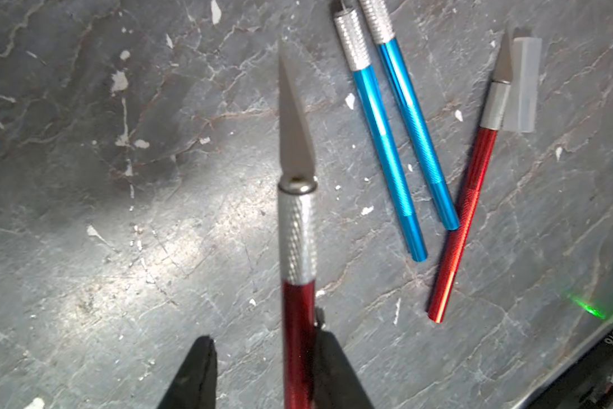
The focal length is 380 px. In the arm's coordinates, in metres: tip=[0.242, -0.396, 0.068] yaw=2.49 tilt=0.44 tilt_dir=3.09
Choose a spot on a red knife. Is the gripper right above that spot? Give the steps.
Red knife: at (296, 380)
Spot straight below the gripper: (264, 361)
Error right in the image: about 0.002 m
Error up in the image: about 0.007 m, ignoring height (the point only appears below the landing spot because of the viewpoint)
Image right, in the arm's axes = (cos(yaw), sin(yaw)) = (cos(2.49), sin(2.49)) = (-0.795, 0.606)
Image up, in the arm's axes = (-sin(yaw), cos(yaw)) = (-0.606, -0.795)
Move = error right * image right + error up * image up = 0.002 * (-0.795, 0.606) + 0.007 * (-0.606, -0.795) = (-0.006, -0.004) m
Goal = tip + move = (0.242, -0.396) + (-0.006, -0.004) = (0.236, -0.400) m
Distance to move = sqrt((-0.006)^2 + (-0.004)^2) = 0.007 m
Lined up (within 0.02 m)? 0.007 < 0.02, so yes
